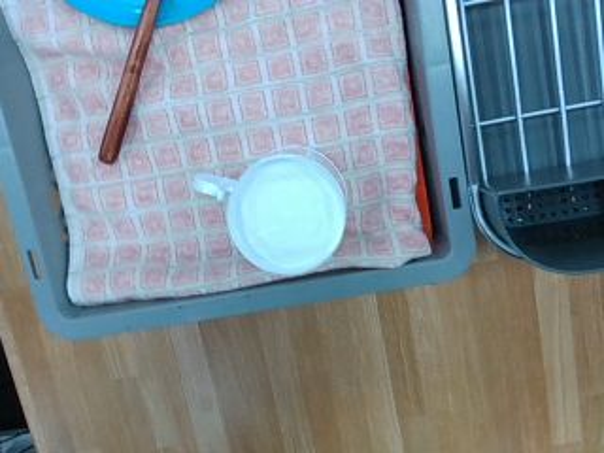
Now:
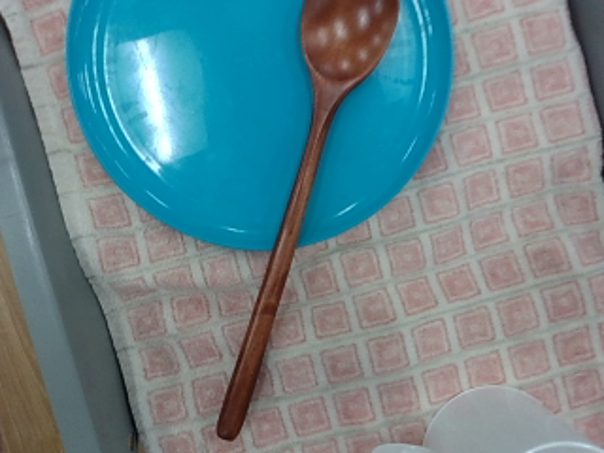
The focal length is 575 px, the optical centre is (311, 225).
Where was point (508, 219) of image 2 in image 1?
[322, 20]
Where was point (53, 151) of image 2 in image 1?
out of view
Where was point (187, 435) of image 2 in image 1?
[81, 160]
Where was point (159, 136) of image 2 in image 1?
out of view
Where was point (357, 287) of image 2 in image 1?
[203, 63]
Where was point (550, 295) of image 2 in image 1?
[343, 79]
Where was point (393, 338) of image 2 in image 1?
[224, 102]
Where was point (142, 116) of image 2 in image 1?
out of view
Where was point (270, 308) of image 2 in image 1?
[134, 69]
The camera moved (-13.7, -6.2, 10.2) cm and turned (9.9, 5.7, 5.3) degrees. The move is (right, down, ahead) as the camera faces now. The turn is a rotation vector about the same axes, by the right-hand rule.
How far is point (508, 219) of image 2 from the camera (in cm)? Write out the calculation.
In image 1: (322, 20)
Lens distortion: small
With the camera's turn undone = (322, 20) rotated by (-9.9, -5.7, -5.3) degrees = (252, 128)
Parallax in x = 252 - 508 = -256 px
Pixels from centre = 252 - 311 = -59 px
Depth = (focal length * move right - pixels from centre * move ahead) / parallax = (575 * (-13.7) - (-59) * 10.2) / (-256) = (-7877.5 - (-601.8)) / (-256) = -7275.7 / (-256) = 28.4 cm
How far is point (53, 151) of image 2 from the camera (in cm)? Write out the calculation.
In image 1: out of view, so can't triangulate
Depth ≈ 27.6 cm
